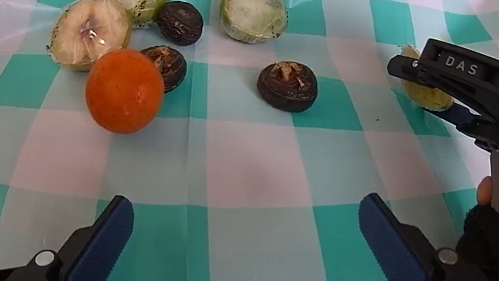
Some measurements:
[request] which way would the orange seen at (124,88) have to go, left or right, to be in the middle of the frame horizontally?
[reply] right
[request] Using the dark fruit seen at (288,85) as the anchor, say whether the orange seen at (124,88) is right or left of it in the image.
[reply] left
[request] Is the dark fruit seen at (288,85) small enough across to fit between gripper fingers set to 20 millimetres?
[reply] nope
